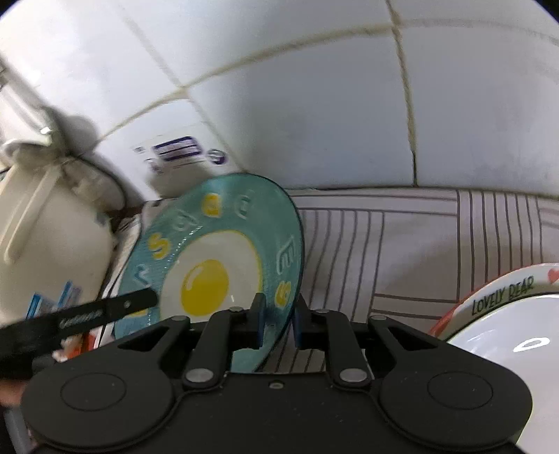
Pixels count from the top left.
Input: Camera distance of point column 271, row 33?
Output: ~115 millimetres.
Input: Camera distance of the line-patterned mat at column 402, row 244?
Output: ~159 millimetres.
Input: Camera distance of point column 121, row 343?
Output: ~66 millimetres.
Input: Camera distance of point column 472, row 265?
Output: ~130 millimetres.
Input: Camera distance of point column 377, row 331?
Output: ~78 millimetres.
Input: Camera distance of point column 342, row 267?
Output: ~172 millimetres.
